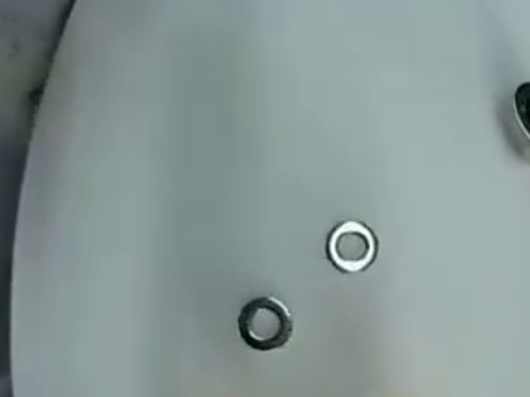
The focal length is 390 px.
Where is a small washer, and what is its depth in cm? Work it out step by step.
Location: (349, 228)
Opposite edges: (334, 228), (370, 265)
Size in pixels = √((370 − 334)² + (265 − 228)²) = 52 px
Physical size ≈ 1.9 cm
Distance = focal length × physical size ÷ size in pixels = 390 × 1.9 ÷ 52 = 14.2 cm
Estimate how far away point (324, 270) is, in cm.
14.0
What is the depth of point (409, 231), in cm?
14.1
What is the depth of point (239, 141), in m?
0.155
